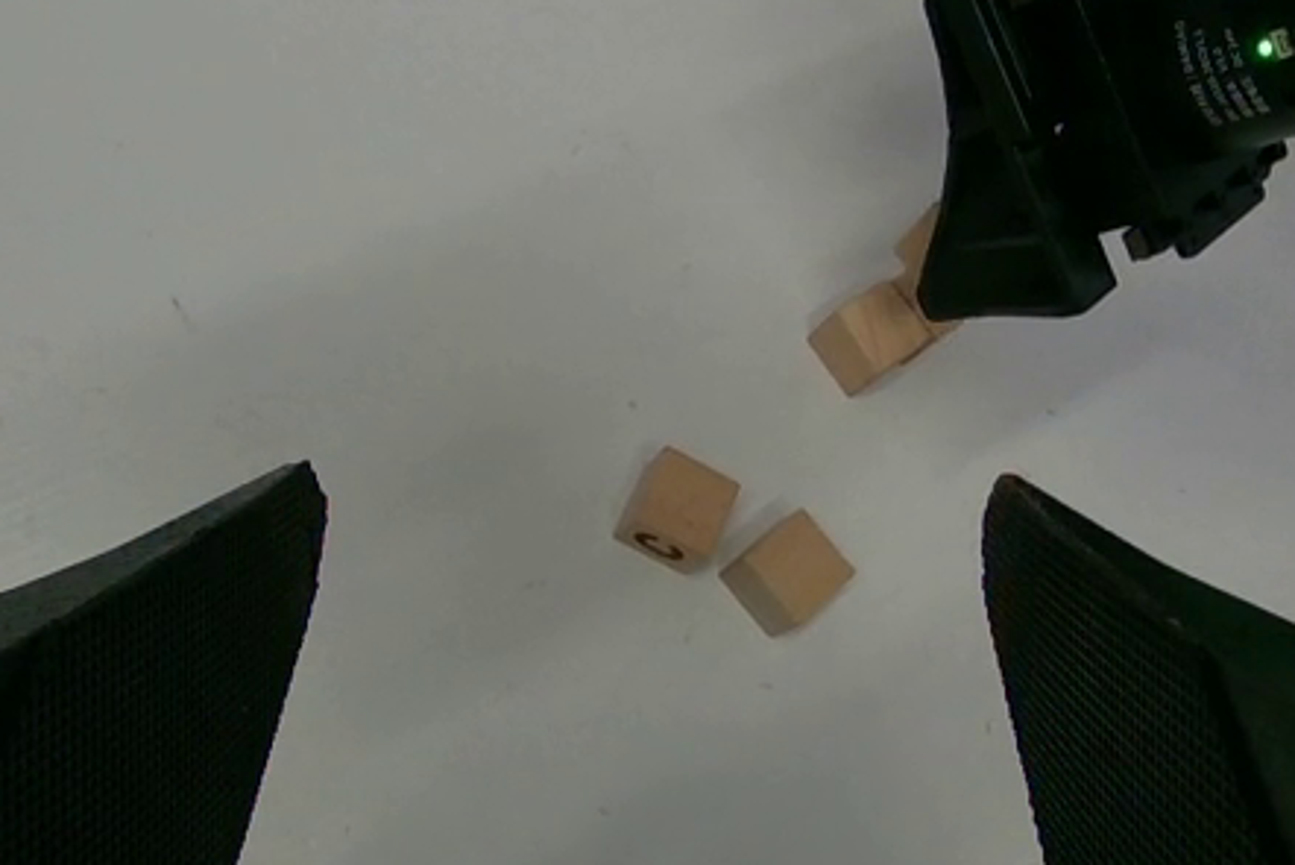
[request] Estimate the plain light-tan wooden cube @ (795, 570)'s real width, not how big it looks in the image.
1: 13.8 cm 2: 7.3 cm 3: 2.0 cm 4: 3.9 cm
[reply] 4
